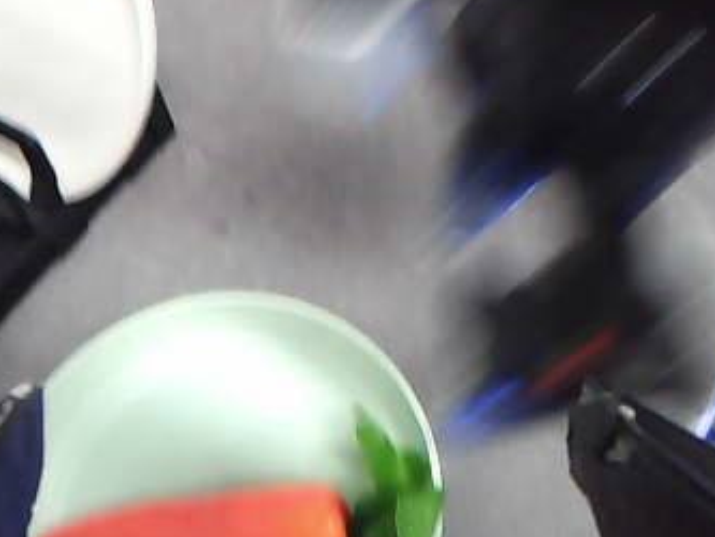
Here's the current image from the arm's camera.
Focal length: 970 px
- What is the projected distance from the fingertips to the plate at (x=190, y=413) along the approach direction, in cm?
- The plate at (x=190, y=413): 28.9 centimeters.
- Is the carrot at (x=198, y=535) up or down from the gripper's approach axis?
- In the gripper frame, the vertical direction toward the carrot at (x=198, y=535) is down.
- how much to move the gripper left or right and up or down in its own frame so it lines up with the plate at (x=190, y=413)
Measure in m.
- The in-plane displacement from the gripper axis to the plate at (x=190, y=413) amounts to 0.058 meters to the left and 0.179 meters down.
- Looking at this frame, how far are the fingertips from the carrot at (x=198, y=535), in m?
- Around 0.305 meters to the carrot at (x=198, y=535).
